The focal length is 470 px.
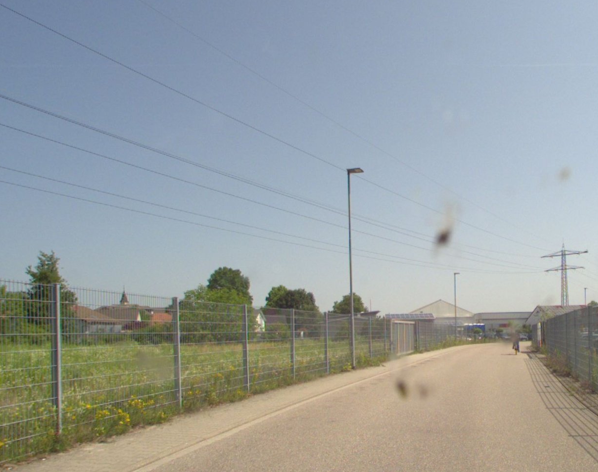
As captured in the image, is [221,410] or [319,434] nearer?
[319,434]

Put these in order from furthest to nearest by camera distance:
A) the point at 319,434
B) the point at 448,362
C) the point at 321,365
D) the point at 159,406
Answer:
the point at 448,362 → the point at 321,365 → the point at 159,406 → the point at 319,434

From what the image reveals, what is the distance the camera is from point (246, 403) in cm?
988

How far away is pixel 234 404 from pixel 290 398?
3.96ft

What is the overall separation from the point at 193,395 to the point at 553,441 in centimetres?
640

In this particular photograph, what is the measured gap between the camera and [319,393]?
11154 mm

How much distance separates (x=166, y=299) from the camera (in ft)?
29.6

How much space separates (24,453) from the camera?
6.12m

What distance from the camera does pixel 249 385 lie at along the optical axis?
11.1m

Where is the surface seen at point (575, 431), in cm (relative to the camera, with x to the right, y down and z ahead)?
(398, 274, 590)

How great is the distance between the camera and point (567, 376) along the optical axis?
1306cm

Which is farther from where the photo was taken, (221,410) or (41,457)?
(221,410)

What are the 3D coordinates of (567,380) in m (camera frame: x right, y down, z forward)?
(7.43, 3.86, 11.61)

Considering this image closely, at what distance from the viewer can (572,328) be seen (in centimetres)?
1307

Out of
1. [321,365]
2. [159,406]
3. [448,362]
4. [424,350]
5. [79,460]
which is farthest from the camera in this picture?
[424,350]

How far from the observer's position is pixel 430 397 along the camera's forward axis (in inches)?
387

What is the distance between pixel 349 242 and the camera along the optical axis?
18434mm

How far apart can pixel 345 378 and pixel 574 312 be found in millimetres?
7297

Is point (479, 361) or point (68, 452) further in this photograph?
point (479, 361)

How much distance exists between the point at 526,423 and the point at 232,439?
4.50 meters

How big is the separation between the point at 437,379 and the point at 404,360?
30.2 ft

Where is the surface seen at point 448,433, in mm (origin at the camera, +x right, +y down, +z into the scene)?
(2149, 2823, 6369)

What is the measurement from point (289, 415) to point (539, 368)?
12587 mm
